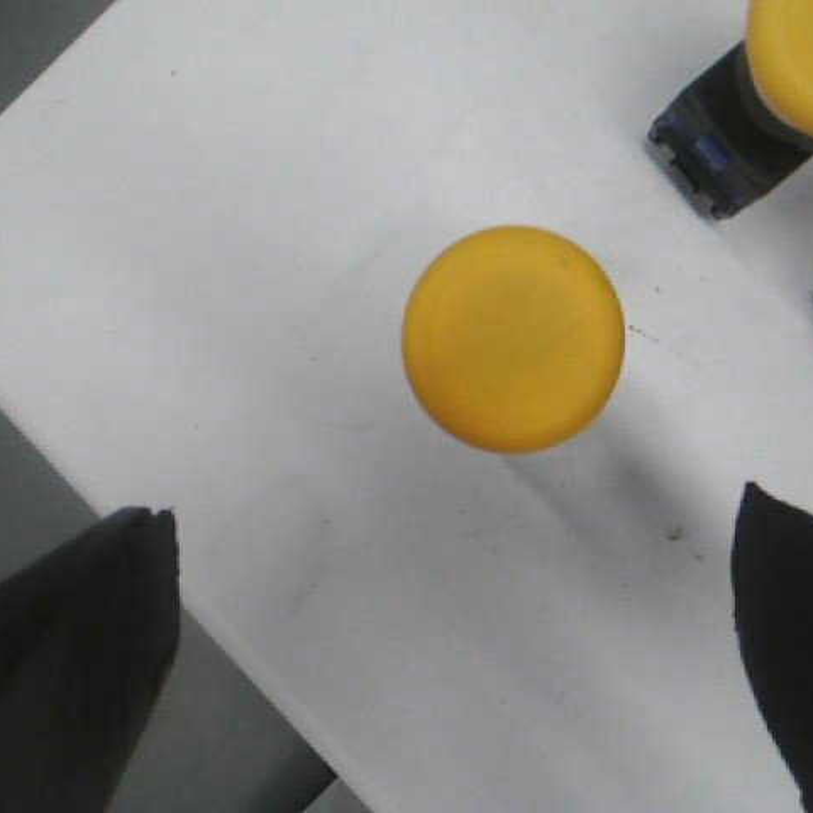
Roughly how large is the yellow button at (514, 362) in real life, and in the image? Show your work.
True size ~ 3.8 cm
Endpoints: (514, 227), (514, 451)
Size in pixels = 451 - 227 = 224 px
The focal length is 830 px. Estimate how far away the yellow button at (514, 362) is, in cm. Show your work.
Distance from the camera = focal length * true size / size in pixels = 830 * 3.8 / 224 = 14.1 cm
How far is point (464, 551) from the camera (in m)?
0.22
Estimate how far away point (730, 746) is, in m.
0.21
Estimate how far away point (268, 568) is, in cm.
21.9
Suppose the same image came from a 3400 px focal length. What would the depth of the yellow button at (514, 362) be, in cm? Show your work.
Distance from the camera = focal length * true size / size in pixels = 3400 * 3.8 / 224 = 57.7 cm
